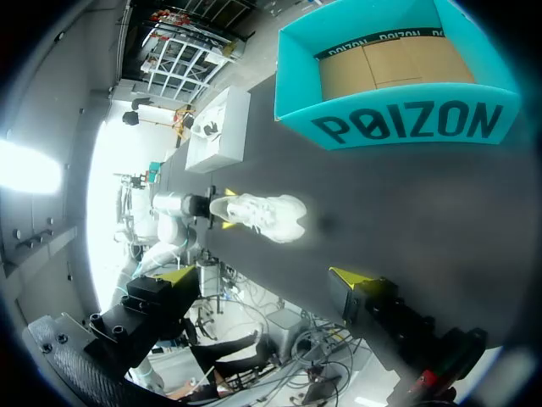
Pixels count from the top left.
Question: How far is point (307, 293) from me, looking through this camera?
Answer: Around 0.37 metres

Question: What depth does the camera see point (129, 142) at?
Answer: Around 3.44 metres

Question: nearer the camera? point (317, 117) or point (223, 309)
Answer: Point (317, 117)

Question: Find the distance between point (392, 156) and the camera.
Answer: Around 0.25 metres

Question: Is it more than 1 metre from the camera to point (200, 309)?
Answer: Yes

